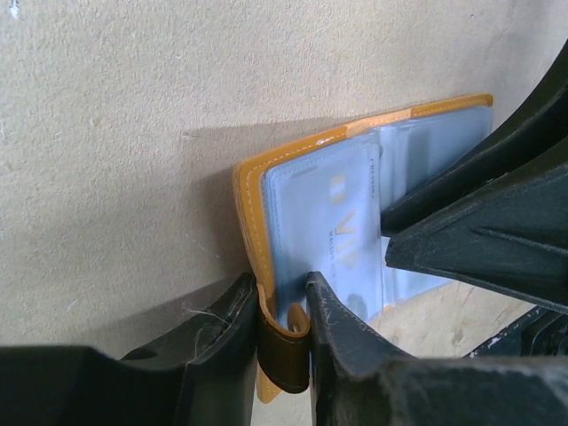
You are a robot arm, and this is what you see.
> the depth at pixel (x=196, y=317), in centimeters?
9.6 cm
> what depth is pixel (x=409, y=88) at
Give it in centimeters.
17.1 cm
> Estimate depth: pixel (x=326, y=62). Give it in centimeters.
14.4 cm
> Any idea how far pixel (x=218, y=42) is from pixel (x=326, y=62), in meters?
0.043 m
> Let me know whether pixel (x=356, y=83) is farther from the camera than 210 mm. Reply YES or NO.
NO
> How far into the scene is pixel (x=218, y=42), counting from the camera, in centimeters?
12.2 cm
